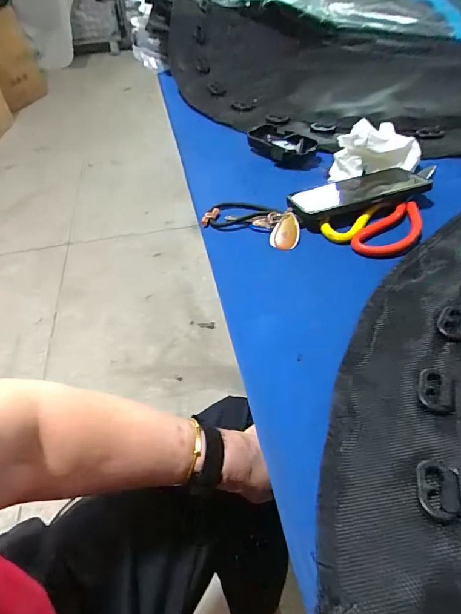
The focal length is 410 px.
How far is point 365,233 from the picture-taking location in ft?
1.54

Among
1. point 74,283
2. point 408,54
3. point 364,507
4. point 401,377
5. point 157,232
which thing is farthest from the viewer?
point 157,232

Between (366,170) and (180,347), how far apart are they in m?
0.88

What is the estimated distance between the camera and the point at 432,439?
29.9 centimetres

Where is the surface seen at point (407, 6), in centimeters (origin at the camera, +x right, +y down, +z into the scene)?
(44.6, -75.4, 102.2)

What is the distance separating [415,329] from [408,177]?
27.4 cm

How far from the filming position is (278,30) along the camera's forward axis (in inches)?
36.47

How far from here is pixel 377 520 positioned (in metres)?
0.26

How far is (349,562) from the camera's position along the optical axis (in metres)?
0.25

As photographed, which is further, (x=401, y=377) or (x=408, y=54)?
(x=408, y=54)

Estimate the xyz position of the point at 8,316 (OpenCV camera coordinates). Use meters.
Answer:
(-0.821, 0.037, 1.499)

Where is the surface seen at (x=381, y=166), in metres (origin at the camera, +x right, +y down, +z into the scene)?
(0.204, -0.190, 0.547)

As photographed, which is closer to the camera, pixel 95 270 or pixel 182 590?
pixel 182 590

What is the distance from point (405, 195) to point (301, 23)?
0.63 m

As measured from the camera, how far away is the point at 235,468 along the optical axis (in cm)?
40.3

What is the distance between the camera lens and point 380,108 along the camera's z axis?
0.72m

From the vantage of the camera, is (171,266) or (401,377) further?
(171,266)

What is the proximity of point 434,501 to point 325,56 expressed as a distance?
888 millimetres

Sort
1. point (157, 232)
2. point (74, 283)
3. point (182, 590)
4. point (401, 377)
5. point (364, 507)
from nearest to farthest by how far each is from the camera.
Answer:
point (364, 507), point (401, 377), point (182, 590), point (74, 283), point (157, 232)

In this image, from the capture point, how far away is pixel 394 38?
35.41 inches

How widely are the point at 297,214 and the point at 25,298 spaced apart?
1333mm

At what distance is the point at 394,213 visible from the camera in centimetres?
48.1

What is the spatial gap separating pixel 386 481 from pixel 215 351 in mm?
984
